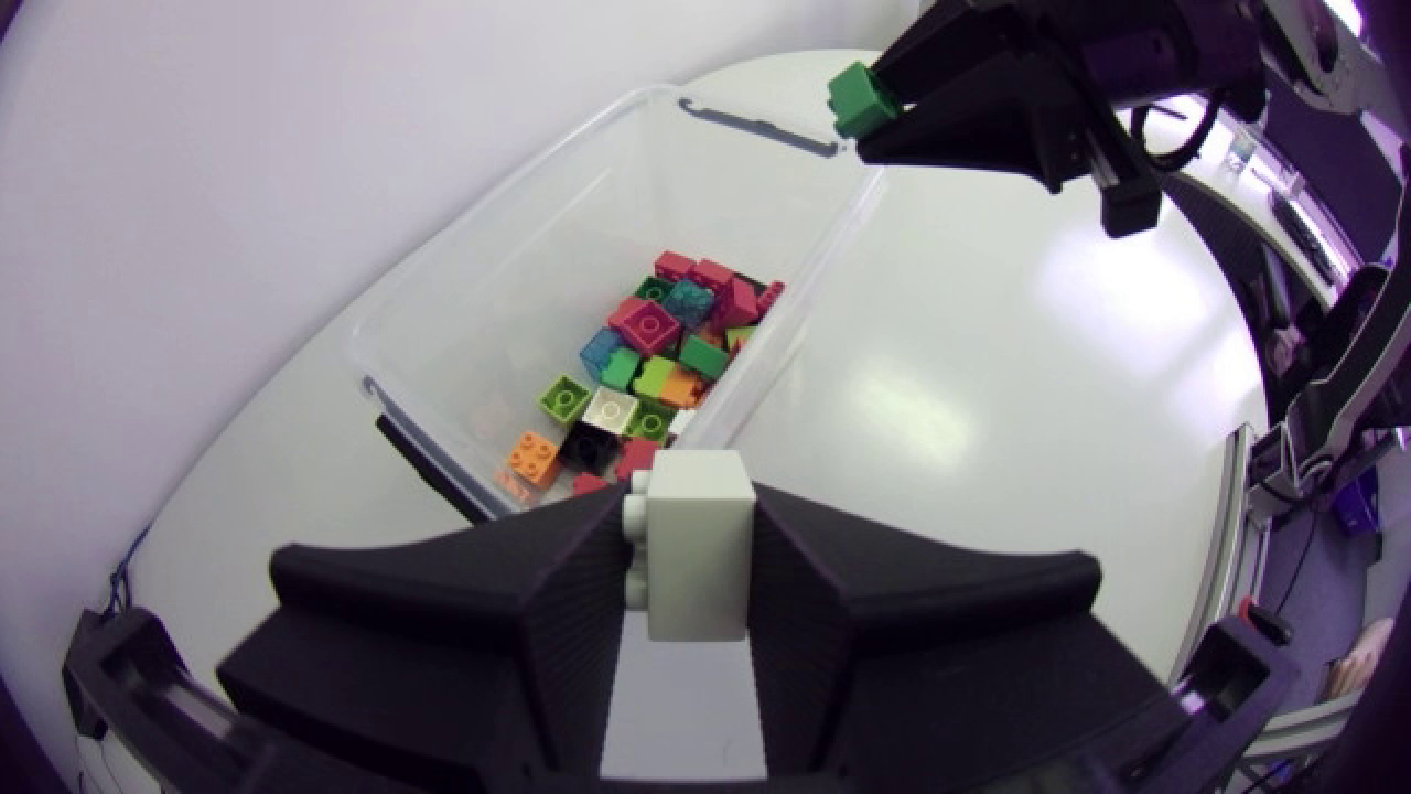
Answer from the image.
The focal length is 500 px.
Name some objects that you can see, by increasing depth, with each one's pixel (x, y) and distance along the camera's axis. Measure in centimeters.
lime green toy brick: [860, 104]; 16.3 cm
clear plastic bin: [503, 301]; 29.9 cm
red toy brick: [638, 451]; 32.6 cm
orange toy brick: [534, 459]; 33.8 cm
lime green toy brick: [708, 360]; 34.4 cm
orange toy brick: [680, 389]; 34.9 cm
lime green toy brick: [653, 420]; 34.9 cm
lime green toy brick: [655, 371]; 35.8 cm
red toy brick: [737, 305]; 36.0 cm
lime green toy brick: [625, 362]; 36.3 cm
lime green toy brick: [565, 400]; 36.6 cm
blue toy brick: [596, 356]; 36.8 cm
red toy brick: [647, 329]; 37.1 cm
blue toy brick: [688, 303]; 38.4 cm
red toy brick: [713, 276]; 40.2 cm
red toy brick: [669, 265]; 41.1 cm

